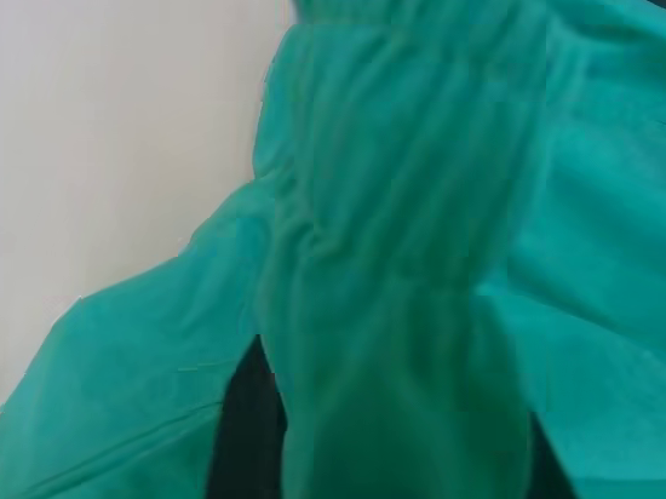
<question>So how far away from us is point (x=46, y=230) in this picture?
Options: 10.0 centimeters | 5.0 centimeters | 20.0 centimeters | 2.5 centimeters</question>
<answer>20.0 centimeters</answer>
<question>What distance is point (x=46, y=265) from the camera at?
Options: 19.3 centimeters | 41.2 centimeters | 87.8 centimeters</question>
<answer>19.3 centimeters</answer>
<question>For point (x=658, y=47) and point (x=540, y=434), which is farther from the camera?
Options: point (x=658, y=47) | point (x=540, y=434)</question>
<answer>point (x=658, y=47)</answer>
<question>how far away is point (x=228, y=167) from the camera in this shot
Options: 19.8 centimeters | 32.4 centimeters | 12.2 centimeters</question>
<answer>19.8 centimeters</answer>
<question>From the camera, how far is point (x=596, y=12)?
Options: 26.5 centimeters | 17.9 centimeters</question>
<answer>17.9 centimeters</answer>
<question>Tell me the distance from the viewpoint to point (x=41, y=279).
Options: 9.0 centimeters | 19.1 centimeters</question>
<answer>19.1 centimeters</answer>
